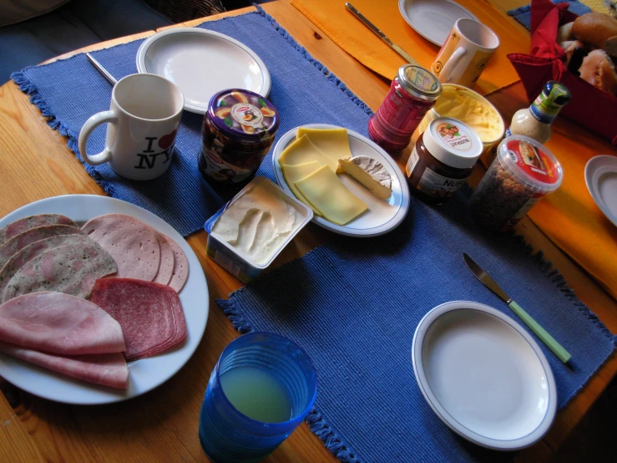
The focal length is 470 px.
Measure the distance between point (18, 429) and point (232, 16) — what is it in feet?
3.24

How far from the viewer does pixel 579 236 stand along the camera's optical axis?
38.6 inches

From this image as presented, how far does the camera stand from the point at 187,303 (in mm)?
628

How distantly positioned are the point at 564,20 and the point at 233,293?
1.34 meters

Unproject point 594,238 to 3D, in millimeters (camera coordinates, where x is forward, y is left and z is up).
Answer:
(986, -595, -15)

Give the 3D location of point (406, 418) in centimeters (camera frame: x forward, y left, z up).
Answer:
(66, -14, -26)

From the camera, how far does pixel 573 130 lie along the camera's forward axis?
1232mm

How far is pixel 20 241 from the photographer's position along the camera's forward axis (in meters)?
0.58

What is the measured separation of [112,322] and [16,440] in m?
0.15

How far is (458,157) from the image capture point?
2.76 feet

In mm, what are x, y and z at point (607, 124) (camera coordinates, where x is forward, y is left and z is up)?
(1197, -756, 271)

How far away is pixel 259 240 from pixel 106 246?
0.21m

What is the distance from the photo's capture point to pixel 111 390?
530 millimetres

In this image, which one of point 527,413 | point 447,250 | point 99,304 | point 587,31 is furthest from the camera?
point 587,31

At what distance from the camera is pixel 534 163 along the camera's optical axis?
34.3 inches

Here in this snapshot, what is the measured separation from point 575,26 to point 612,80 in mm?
252

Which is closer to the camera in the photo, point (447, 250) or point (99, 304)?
point (99, 304)

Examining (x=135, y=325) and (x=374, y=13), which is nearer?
(x=135, y=325)

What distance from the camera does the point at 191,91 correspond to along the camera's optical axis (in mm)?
945

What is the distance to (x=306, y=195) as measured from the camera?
84cm

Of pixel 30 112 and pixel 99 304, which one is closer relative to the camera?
pixel 99 304

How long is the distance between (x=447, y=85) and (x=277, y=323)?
71 centimetres

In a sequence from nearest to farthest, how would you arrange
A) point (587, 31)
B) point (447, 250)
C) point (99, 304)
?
point (99, 304) → point (447, 250) → point (587, 31)
